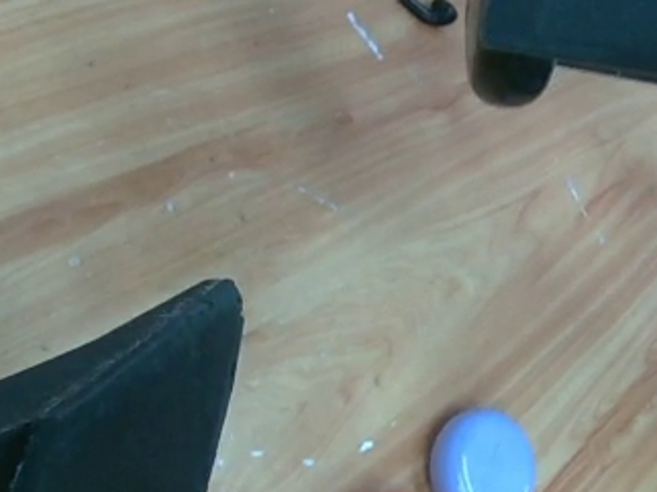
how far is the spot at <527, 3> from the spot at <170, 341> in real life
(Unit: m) 0.102 metres
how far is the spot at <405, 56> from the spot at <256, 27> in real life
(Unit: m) 0.079 metres
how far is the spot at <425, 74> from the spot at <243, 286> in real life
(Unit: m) 0.149 metres
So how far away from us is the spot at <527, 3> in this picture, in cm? 16.5 centimetres
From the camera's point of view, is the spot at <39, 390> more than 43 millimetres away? yes
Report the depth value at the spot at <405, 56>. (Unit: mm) 387 millimetres
